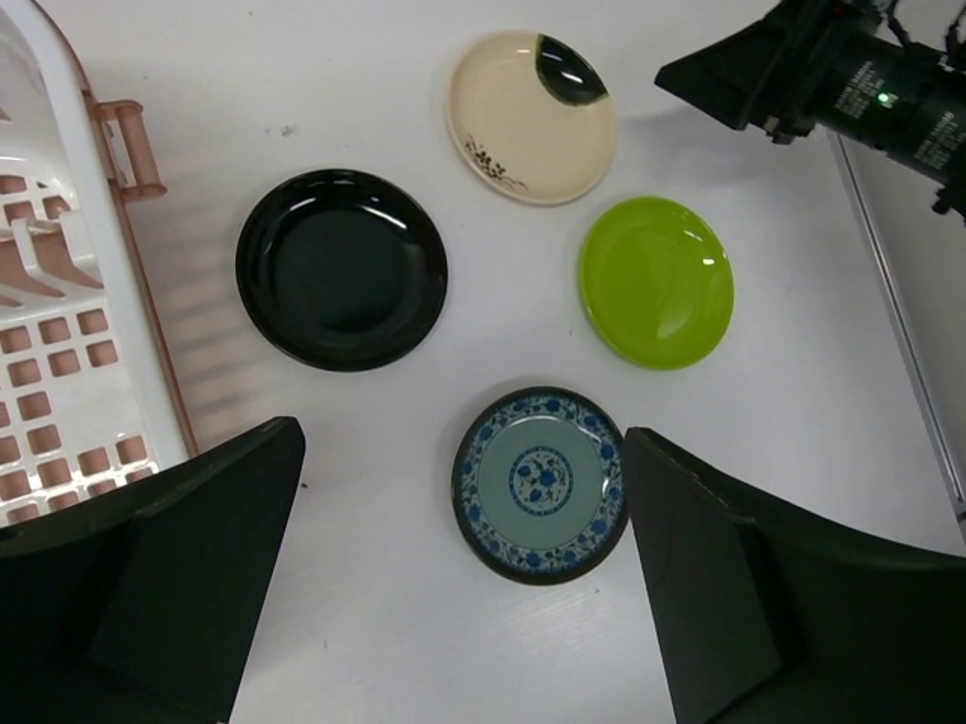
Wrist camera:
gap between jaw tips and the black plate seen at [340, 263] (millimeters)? About 317 millimetres.
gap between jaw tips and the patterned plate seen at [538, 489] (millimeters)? About 329 millimetres.
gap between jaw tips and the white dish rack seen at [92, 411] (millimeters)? About 332 millimetres.
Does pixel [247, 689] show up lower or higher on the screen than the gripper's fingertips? Lower.
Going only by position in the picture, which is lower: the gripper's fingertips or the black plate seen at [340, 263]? The gripper's fingertips.
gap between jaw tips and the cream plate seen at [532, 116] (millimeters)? About 428 millimetres.
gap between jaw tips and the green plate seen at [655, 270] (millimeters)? About 413 millimetres.
